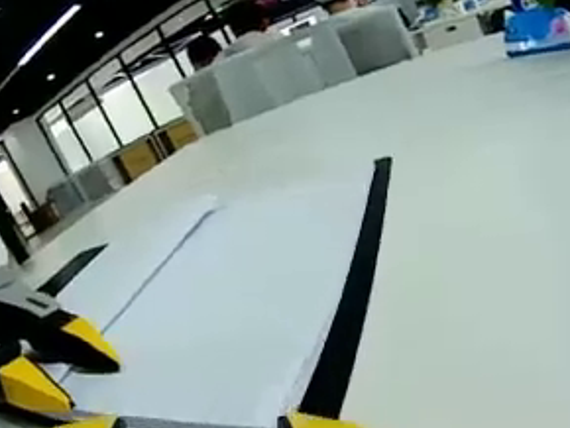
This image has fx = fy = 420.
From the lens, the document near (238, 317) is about 23.9 centimetres away.
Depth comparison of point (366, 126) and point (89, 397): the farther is point (366, 126).
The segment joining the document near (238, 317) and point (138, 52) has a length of 544.8 centimetres.
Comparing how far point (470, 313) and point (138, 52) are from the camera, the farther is point (138, 52).
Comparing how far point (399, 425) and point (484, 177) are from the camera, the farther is point (484, 177).
